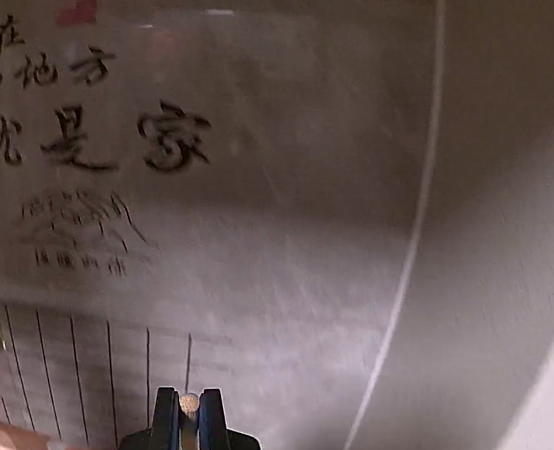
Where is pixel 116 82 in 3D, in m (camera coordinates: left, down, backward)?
(0.121, -0.119, -0.291)

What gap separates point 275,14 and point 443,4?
13.8 cm

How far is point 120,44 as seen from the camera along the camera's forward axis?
28.3cm

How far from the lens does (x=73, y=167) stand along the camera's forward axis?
310 millimetres

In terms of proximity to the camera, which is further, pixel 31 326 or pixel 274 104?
pixel 31 326

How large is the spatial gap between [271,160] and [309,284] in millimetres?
110

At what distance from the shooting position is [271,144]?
0.310 m

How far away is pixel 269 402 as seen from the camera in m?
0.380

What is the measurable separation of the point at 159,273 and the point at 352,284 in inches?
6.67

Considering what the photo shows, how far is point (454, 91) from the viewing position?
273 millimetres

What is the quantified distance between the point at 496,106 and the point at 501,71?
2.3 centimetres

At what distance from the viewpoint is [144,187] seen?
31.7cm

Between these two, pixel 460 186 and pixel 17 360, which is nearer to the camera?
pixel 460 186

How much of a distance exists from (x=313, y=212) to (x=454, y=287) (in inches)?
4.98

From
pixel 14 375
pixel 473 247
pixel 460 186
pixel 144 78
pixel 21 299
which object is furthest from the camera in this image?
pixel 14 375

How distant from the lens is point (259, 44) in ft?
0.943

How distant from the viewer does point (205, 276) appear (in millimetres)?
340

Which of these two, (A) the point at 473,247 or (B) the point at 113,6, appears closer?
(A) the point at 473,247

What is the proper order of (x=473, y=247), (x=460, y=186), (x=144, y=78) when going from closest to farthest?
(x=473, y=247) < (x=460, y=186) < (x=144, y=78)

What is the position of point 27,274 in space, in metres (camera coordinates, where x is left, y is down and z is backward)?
(0.242, 0.042, -0.337)

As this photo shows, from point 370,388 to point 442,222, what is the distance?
187mm

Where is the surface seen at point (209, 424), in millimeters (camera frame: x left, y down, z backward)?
(16, 50, -92)

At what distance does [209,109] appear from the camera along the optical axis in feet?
0.987
